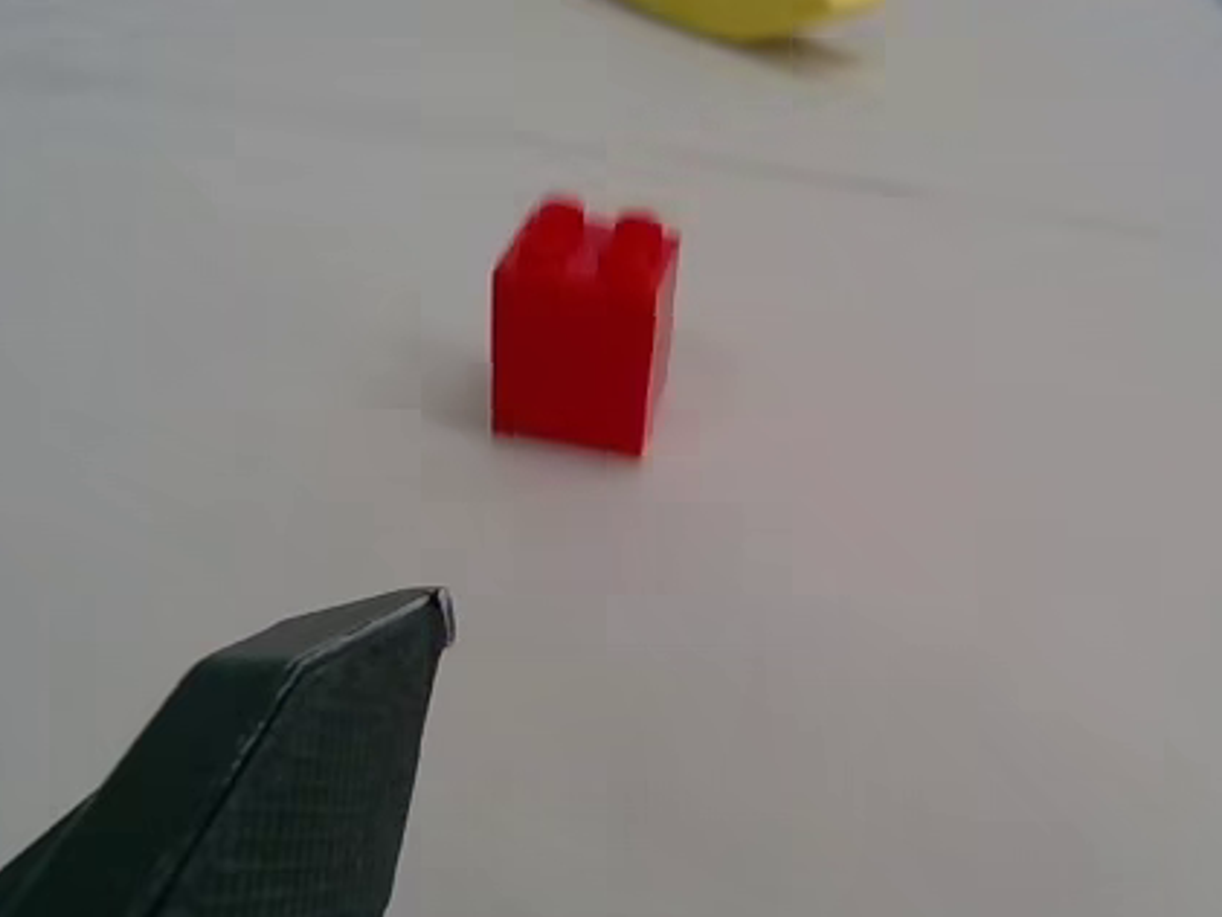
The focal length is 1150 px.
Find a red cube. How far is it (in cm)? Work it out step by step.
Position in the image: (584, 329)
Opposite edges: (561, 442), (594, 212)
Size in pixels = √((594 - 561)² + (442 - 212)²) = 232 px
Physical size ≈ 4.8 cm
Depth = focal length · physical size / size in pixels = 1150 · 4.8 / 232 = 23.8 cm
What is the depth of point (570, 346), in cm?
22.2
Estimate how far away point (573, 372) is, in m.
0.23
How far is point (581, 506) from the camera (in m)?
0.22
